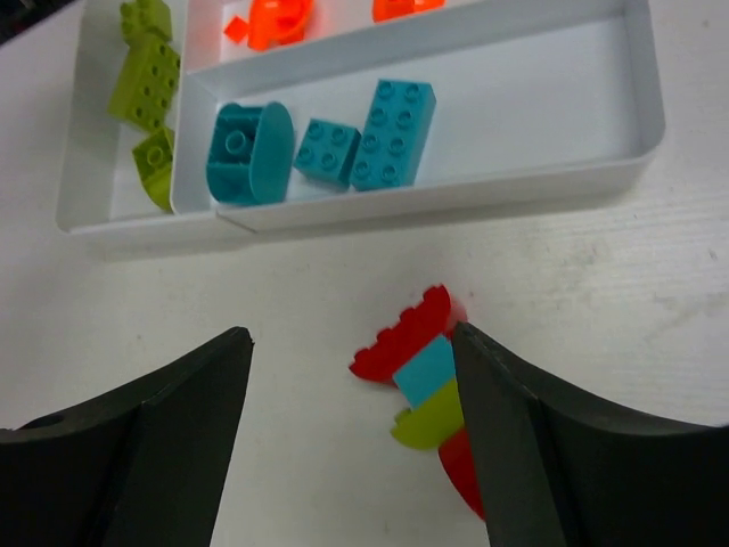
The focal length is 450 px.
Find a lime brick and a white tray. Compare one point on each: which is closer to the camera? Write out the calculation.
Lime brick: at (148, 80), depth ≈ 31.5 cm
White tray: at (548, 86), depth ≈ 24.4 cm
Comparison: 24.4 < 31.5
Closer to the camera: white tray
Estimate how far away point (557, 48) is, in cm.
24.6
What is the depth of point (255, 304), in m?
0.28
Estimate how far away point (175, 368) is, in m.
0.10
